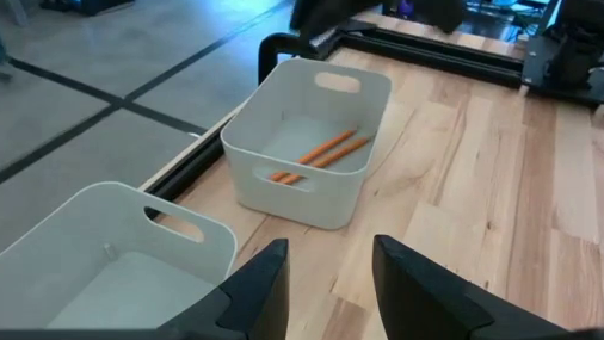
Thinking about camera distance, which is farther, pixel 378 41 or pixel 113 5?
pixel 113 5

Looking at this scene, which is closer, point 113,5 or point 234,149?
point 234,149

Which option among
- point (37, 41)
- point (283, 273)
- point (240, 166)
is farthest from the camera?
point (37, 41)

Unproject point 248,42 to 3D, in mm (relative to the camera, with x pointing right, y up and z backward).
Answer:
(-368, 876, -2690)

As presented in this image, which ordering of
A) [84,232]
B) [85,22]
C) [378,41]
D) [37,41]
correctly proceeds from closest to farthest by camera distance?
[84,232] < [378,41] < [37,41] < [85,22]

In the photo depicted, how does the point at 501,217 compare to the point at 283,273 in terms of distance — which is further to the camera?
the point at 501,217

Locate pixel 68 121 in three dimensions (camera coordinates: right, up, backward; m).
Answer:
(-1.166, 0.244, -1.905)

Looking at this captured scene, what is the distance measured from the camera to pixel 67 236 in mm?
288

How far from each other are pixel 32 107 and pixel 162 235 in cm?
214.1

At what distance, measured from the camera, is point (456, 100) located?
584mm

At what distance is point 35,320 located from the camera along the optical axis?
0.908ft

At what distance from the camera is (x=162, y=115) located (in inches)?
77.87

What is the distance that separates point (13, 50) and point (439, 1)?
3.022m

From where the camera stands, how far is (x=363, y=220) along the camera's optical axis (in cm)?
39.4

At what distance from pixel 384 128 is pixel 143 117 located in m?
1.708

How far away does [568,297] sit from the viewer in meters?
0.336

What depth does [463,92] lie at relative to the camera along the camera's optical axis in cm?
60.4

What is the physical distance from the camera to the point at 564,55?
0.573 m

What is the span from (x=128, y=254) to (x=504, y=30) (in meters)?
2.947

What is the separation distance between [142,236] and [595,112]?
63.0 cm

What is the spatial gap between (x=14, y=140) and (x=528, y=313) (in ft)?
7.238

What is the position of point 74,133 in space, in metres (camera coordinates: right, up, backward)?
(-1.093, 0.177, -1.831)

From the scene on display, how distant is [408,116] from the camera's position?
54.6 cm
